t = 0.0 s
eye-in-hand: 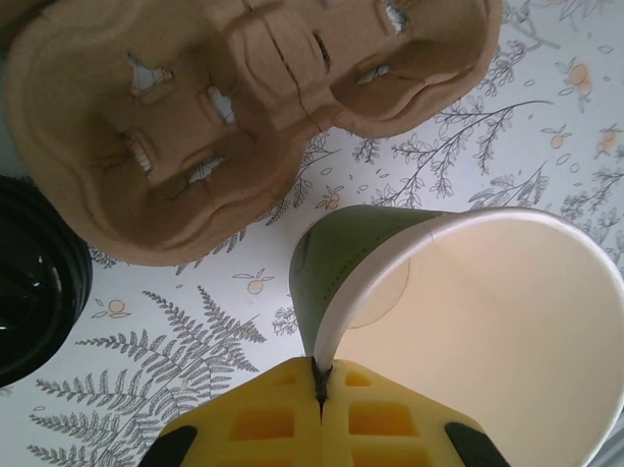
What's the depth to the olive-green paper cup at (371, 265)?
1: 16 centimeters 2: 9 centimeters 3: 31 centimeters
2
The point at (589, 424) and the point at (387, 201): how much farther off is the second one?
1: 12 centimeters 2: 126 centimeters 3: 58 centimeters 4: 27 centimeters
1
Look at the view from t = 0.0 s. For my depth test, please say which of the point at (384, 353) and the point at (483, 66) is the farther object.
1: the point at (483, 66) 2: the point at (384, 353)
1
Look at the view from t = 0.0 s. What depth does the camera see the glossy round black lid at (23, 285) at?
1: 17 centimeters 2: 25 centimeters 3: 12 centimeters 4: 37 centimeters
1
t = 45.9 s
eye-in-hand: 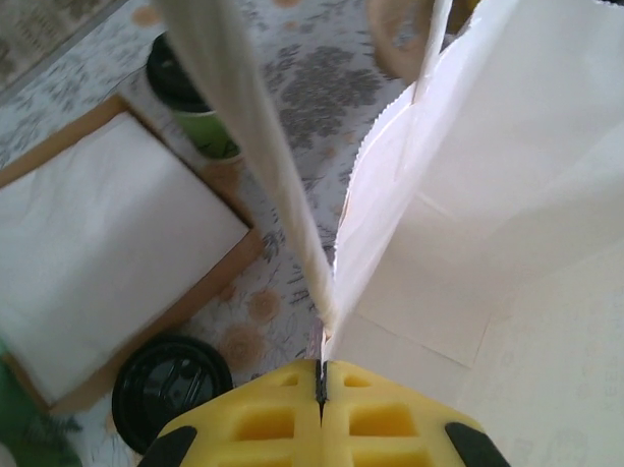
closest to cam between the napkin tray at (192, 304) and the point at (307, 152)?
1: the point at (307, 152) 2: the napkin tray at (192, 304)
2
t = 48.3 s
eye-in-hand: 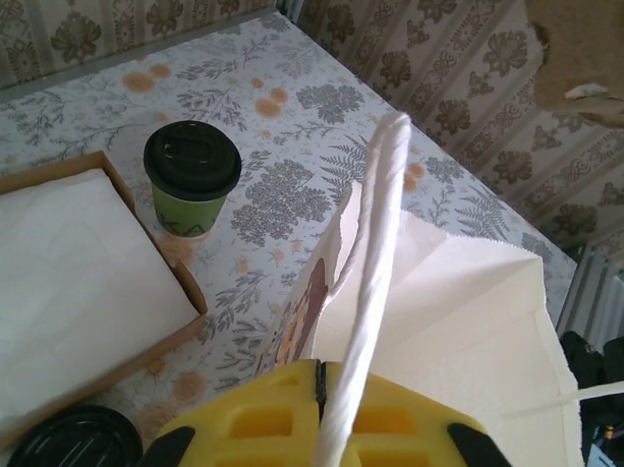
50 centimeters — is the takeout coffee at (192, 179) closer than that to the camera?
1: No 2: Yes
2
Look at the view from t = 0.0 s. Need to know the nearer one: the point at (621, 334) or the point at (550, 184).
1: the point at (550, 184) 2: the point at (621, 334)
2
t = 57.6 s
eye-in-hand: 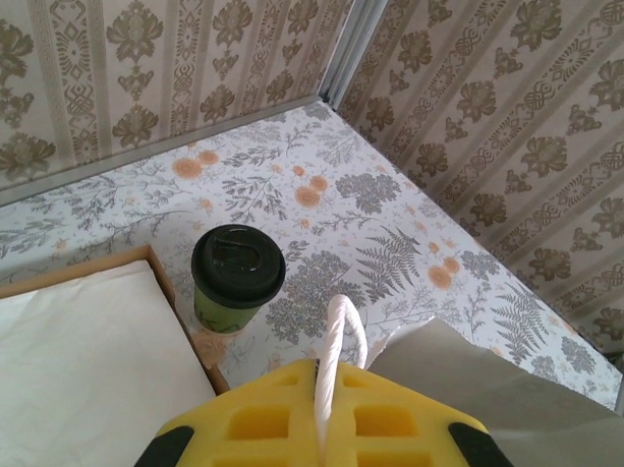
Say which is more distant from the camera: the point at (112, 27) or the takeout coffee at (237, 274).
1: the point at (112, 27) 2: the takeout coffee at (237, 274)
1
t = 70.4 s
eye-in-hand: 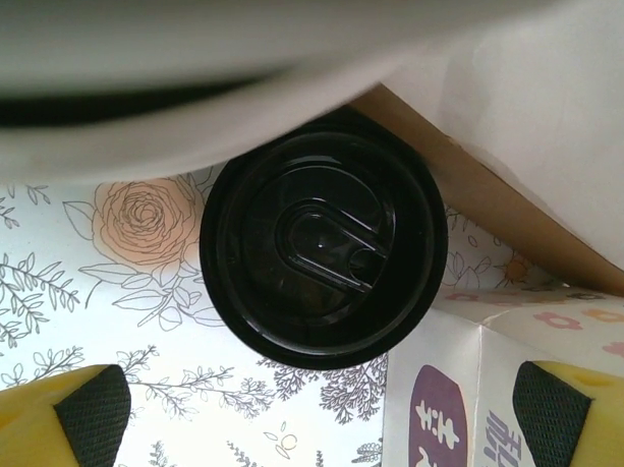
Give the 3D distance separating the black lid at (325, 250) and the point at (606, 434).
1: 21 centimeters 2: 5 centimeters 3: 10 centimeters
3
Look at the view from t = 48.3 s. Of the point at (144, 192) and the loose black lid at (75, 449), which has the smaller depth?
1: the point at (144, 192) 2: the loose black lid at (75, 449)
2
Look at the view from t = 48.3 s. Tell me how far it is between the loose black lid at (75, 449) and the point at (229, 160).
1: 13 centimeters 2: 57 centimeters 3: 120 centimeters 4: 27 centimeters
4
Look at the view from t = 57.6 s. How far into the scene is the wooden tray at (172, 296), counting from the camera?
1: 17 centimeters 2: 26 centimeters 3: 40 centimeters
3
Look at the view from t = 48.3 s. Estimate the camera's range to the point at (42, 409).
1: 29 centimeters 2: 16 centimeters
1
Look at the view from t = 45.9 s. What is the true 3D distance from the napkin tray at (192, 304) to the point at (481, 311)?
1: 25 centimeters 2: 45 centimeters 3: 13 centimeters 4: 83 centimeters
1
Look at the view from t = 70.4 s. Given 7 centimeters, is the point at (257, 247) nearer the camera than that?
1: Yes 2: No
2
